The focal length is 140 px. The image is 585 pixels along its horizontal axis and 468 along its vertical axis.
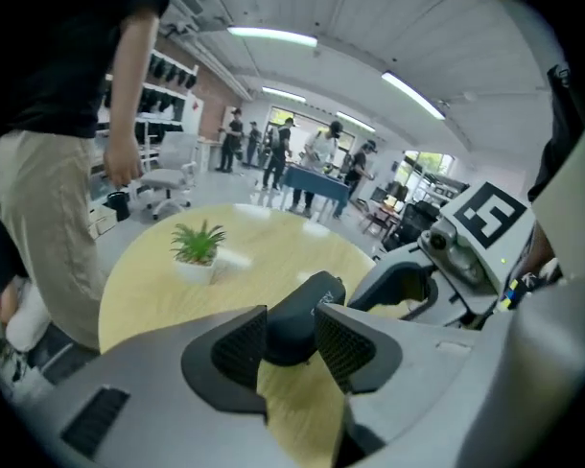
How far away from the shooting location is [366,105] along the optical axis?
2874mm

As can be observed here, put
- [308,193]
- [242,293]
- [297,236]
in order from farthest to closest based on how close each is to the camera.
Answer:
1. [308,193]
2. [297,236]
3. [242,293]

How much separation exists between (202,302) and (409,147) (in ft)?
20.26

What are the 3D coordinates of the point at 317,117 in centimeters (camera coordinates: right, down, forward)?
(91.7, -423.5, 437.5)

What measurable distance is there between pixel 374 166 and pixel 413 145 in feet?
5.92

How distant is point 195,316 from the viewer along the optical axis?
6.05 inches

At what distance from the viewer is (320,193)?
1863 millimetres

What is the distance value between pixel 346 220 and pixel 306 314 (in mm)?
3432

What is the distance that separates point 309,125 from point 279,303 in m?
6.00

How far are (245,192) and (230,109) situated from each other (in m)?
3.38

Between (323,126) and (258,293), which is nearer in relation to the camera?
(258,293)

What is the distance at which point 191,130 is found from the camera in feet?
6.67

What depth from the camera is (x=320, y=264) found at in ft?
1.11

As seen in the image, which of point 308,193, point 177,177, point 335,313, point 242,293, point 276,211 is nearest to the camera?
point 335,313

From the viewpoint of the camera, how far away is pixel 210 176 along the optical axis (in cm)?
312.5

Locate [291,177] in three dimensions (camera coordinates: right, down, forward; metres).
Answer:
(-0.019, -0.719, 1.782)

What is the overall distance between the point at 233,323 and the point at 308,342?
9.4 cm

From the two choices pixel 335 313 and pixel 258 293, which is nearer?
pixel 335 313

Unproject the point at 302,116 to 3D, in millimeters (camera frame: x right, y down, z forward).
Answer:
(358, -4247, 4373)

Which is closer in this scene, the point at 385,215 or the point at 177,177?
the point at 177,177

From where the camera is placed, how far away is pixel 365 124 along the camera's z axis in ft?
11.61

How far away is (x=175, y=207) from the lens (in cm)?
150.6

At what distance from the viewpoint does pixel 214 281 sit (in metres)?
0.21
